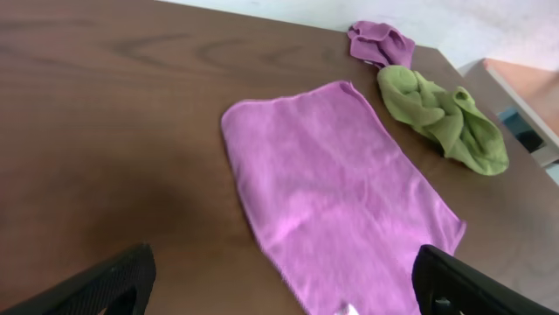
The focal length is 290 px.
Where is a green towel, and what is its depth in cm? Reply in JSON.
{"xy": [441, 114], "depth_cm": 48.6}
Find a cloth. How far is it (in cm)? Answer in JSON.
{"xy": [379, 45], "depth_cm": 59.6}
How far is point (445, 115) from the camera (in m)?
0.522
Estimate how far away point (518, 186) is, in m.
0.594
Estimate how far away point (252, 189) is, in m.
0.287
